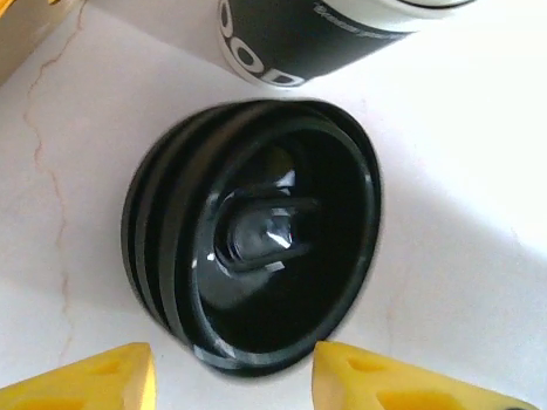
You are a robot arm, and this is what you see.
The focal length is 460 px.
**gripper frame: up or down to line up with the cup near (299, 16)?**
It's up.

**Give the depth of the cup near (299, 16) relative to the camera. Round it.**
Maybe 16 centimeters.

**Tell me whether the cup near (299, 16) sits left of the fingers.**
no

